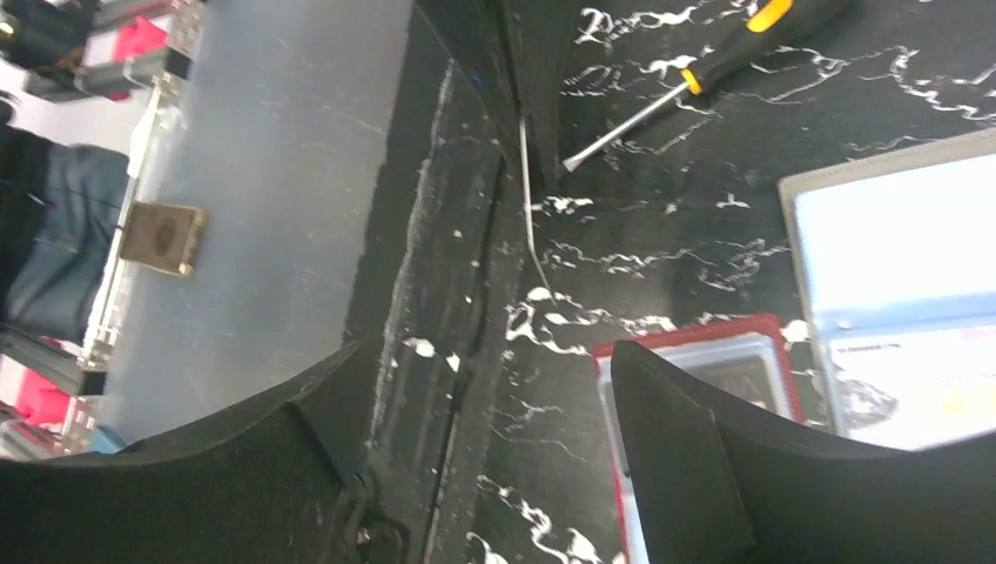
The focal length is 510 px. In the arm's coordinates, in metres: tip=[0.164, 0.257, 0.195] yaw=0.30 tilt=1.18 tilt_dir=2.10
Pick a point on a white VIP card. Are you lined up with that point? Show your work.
White VIP card: pixel (914, 376)
Spot straight below the gripper: (632, 379)
Gap right in the image ≈ 0.132 m
Gap up in the image ≈ -0.005 m
Image right, in the arm's axes = (cos(yaw), sin(yaw)) = (cos(0.30), sin(0.30)) = (0.955, 0.296)
Image up, in the arm's axes = (-sin(yaw), cos(yaw)) = (-0.296, 0.955)
Move = gap right × image right + gap up × image up = 0.132 × (0.955, 0.296) + (-0.005) × (-0.296, 0.955) = (0.128, 0.034) m
New position = tip + move = (0.164, 0.257) + (0.128, 0.034) = (0.292, 0.291) m
Distance to move = √(0.128² + 0.034²) = 0.132 m
Lined up (within 0.02 m)? 0.132 ≥ 0.02, so no
